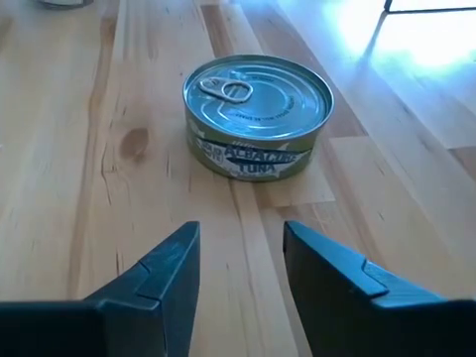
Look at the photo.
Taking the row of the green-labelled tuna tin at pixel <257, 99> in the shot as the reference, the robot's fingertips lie below it.
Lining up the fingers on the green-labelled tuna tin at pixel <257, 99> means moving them 1.2 centimetres to the right and 3.4 centimetres up.
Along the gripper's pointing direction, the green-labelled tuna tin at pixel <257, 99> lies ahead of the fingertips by 9.6 centimetres.
